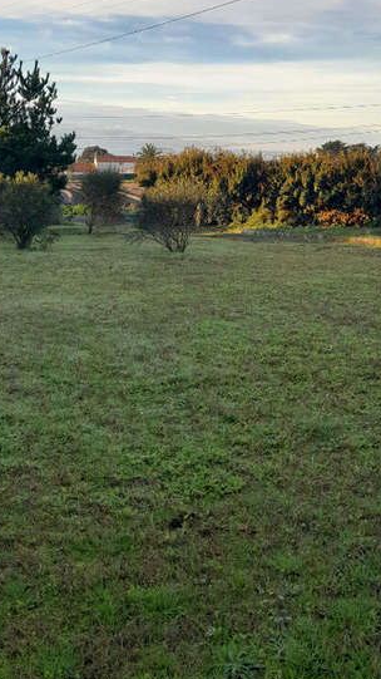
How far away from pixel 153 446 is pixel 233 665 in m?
2.08

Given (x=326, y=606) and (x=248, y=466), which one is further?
(x=248, y=466)

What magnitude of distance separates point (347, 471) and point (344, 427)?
2.36 feet

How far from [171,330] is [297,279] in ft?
15.9

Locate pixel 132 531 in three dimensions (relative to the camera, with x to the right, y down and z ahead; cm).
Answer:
(-32, 104, 342)

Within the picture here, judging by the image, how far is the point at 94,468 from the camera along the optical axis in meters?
4.10

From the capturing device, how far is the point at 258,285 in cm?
1115

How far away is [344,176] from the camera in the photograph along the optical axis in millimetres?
23471

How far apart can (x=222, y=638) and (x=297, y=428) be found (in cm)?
228

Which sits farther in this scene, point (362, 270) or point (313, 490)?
point (362, 270)

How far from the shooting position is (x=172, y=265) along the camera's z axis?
14014 millimetres

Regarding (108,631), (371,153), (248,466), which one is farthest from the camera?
(371,153)

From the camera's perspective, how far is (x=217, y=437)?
179 inches

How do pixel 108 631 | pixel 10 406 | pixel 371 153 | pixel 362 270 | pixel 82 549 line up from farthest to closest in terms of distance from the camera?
pixel 371 153 > pixel 362 270 > pixel 10 406 > pixel 82 549 > pixel 108 631

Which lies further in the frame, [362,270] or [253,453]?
[362,270]

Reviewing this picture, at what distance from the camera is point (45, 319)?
8.50 m

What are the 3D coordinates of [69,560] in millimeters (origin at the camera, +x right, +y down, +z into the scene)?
(-606, 1103, 3162)

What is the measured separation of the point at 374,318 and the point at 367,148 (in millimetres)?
18009

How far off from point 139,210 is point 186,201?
4.31 feet

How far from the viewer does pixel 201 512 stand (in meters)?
3.61

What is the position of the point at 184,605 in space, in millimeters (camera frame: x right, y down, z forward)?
(-24, 1183, 2813)

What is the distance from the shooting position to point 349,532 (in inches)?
132

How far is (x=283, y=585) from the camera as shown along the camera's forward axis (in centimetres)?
293
